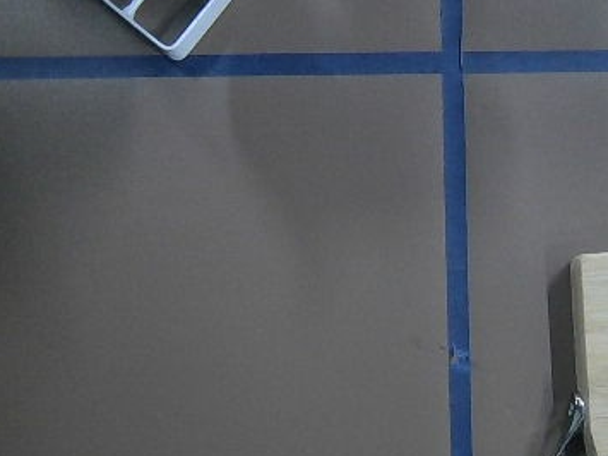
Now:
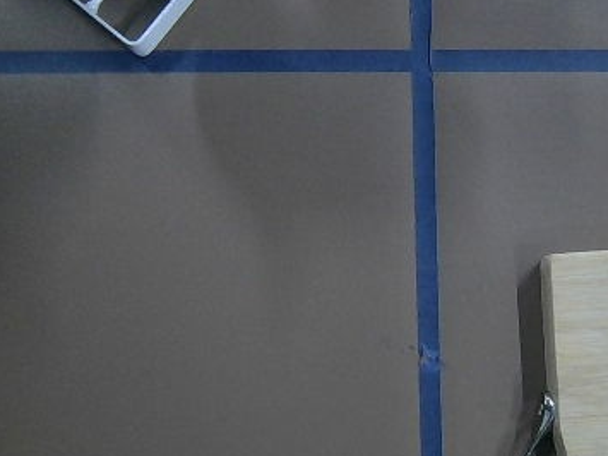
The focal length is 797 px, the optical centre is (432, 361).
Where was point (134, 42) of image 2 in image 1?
[170, 46]
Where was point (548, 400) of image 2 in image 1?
[579, 400]
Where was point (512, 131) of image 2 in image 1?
[543, 131]
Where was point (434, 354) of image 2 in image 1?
[464, 354]
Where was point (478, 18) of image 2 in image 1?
[508, 19]
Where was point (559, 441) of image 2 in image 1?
[589, 441]
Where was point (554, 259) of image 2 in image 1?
[584, 259]
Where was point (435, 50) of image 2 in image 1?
[466, 52]
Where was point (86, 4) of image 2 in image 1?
[123, 10]
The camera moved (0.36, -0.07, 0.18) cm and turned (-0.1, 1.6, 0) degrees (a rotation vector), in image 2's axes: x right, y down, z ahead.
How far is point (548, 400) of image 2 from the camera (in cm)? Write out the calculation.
Same point in image 1: (579, 400)
Lens distortion: small
Corrected for the turn = (579, 400) rotated by (0.1, -1.6, 0) degrees = (556, 398)
Parallax in x = 556 - 548 = 8 px, too small to triangulate
Estimated depth ≈ 35.9 cm
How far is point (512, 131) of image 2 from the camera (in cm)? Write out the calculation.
Same point in image 1: (543, 131)
Lens distortion: small
Corrected for the turn = (543, 131) rotated by (0.1, -1.6, 0) degrees = (520, 130)
Parallax in x = 520 - 512 = 8 px, too small to triangulate
Estimated depth ≈ 36.6 cm
